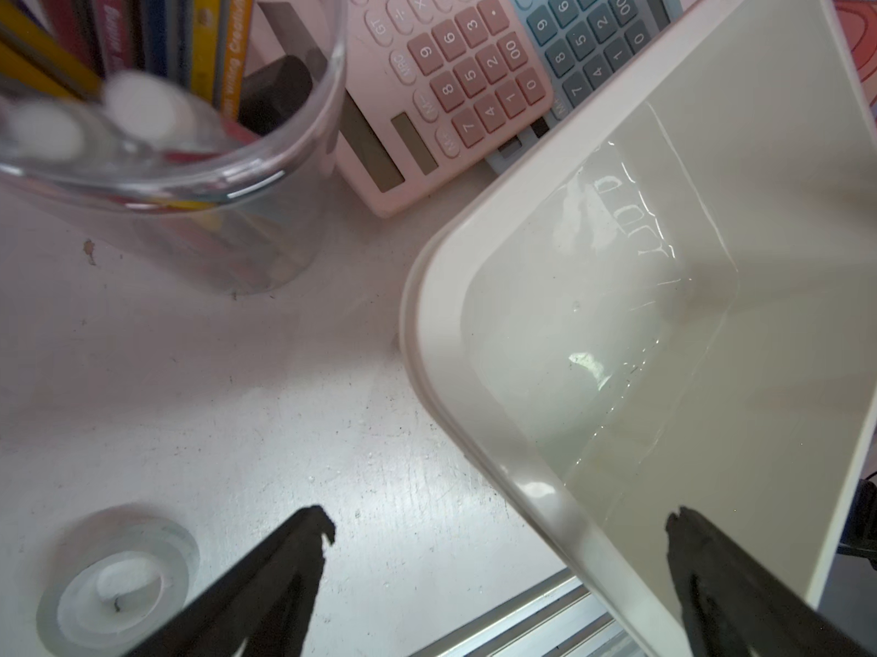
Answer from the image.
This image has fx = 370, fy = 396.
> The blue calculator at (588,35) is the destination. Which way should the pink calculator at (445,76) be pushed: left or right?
Right.
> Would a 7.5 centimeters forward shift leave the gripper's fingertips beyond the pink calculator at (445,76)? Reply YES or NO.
NO.
